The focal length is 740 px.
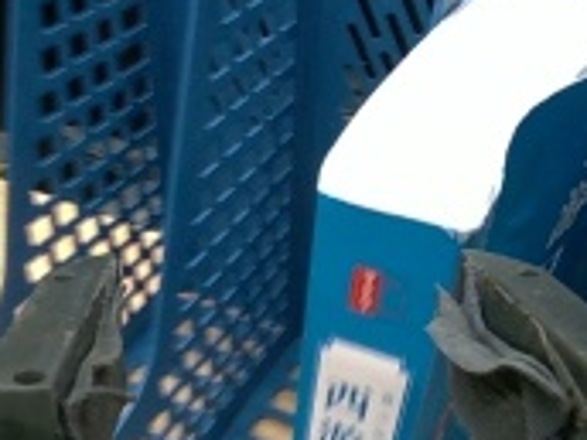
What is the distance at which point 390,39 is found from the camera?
324 mm

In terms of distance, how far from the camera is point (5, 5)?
1426mm

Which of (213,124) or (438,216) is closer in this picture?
(438,216)

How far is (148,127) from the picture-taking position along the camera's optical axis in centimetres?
38.2

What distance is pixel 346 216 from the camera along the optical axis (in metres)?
0.149

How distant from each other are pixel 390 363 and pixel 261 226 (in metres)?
0.194

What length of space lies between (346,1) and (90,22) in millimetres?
111

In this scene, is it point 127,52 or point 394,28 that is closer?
point 394,28

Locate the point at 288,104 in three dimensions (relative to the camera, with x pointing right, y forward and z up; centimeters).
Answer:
(-0.3, 33.7, 5.2)

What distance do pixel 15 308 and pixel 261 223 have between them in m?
0.119

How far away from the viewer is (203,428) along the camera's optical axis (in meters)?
0.363

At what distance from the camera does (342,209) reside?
0.149 metres

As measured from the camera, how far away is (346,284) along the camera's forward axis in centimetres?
15.6

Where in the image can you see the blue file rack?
[189,189]

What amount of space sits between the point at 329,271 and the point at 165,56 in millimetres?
238

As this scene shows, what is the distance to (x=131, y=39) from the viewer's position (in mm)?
351

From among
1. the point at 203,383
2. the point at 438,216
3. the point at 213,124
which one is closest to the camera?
the point at 438,216

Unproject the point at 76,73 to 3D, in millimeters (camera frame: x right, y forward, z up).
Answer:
(-96, 324, 65)
